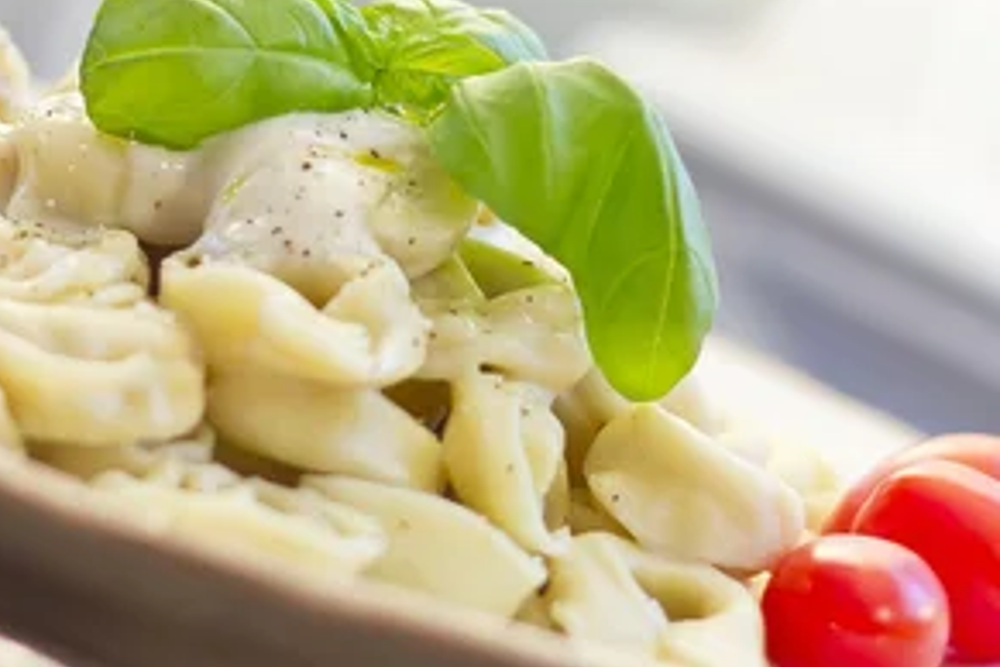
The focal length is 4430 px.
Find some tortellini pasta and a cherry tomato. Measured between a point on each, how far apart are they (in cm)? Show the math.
Tortellini pasta: at (658, 610), depth ~ 58.2 cm
Cherry tomato: at (853, 620), depth ~ 59.6 cm
Offset across the image ~ 2.8 cm
Depth offset = 59.6 - 58.2 = 1.4 cm
Distance = sqrt(offset across the image**2 + depth offset**2) = sqrt(2.8**2 + 1.4**2) = 3.1 cm
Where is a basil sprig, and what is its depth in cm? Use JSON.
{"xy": [417, 60], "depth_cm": 62.0}
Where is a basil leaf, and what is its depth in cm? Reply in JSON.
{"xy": [592, 208], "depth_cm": 58.5}
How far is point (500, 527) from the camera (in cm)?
57.4
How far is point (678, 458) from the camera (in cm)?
60.0
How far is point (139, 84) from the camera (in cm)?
59.0
